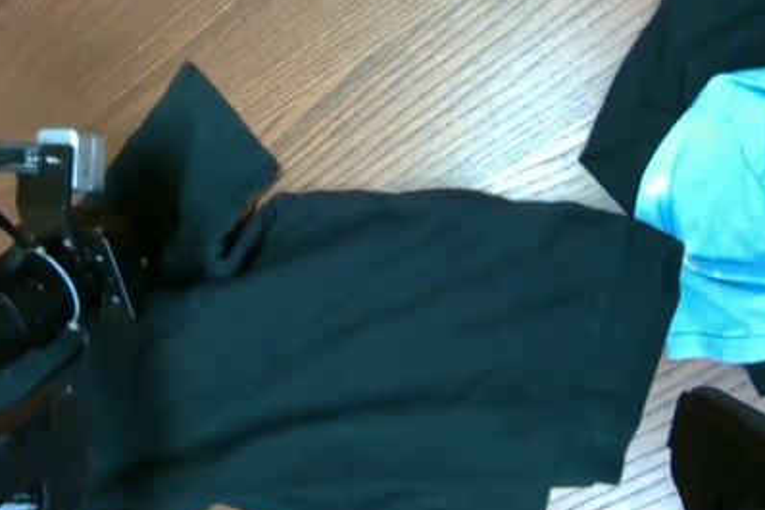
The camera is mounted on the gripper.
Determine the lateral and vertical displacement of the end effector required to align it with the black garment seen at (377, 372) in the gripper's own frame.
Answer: left by 0.3 centimetres and down by 24.0 centimetres
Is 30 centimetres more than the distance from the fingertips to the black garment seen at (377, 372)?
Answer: no
